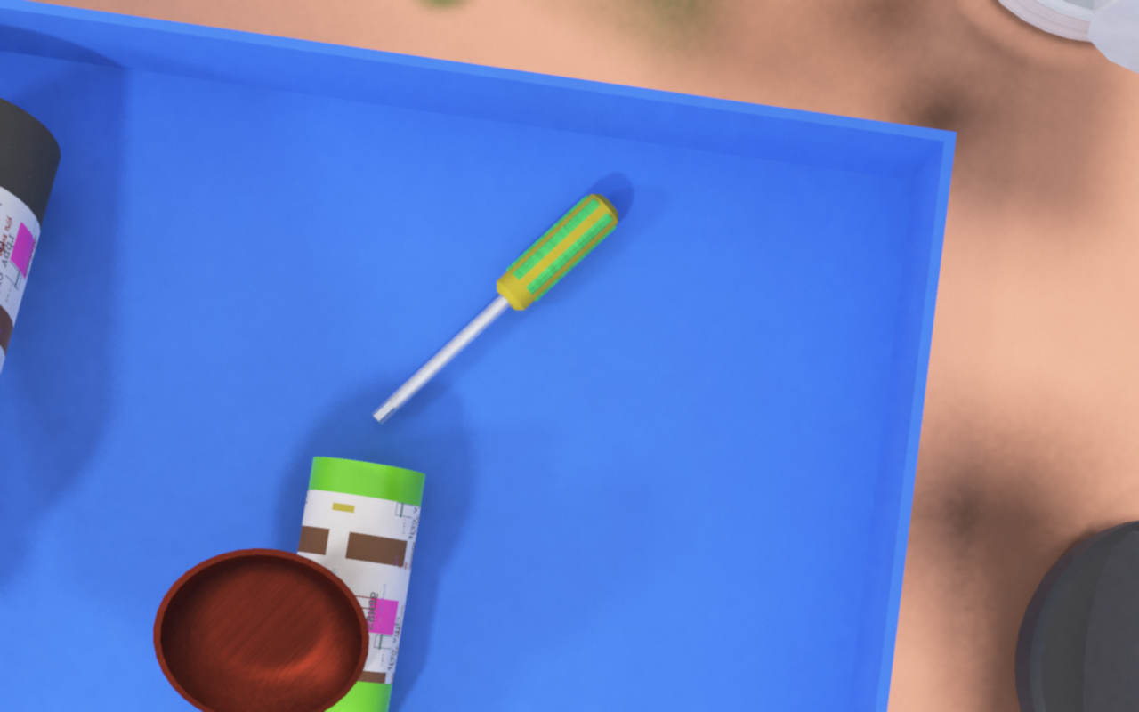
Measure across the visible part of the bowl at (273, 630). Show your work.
Real size ≈ 8.9 cm
Edges: (153, 630), (367, 630)
Size in pixels = 367 - 153 = 214 px
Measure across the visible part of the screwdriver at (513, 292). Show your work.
Real size ≈ 14.9 cm
Edges: (377, 419), (610, 203)
Size in pixels = √((610 - 377)² + (419 - 203)²) = 318 px
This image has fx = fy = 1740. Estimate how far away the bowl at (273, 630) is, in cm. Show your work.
Depth = focal length · real size / size in pixels = 1740 · 8.9 / 214 = 72.4 cm
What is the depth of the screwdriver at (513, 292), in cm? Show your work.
Depth = focal length · real size / size in pixels = 1740 · 14.9 / 318 = 81.5 cm
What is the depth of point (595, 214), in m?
0.816
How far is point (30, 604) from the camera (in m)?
0.812
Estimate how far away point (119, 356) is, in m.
0.828
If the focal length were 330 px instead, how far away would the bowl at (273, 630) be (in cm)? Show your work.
Depth = focal length · real size / size in pixels = 330 · 8.9 / 214 = 13.7 cm
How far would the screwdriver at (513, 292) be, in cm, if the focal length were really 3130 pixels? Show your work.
Depth = focal length · real size / size in pixels = 3130 · 14.9 / 318 = 146.7 cm
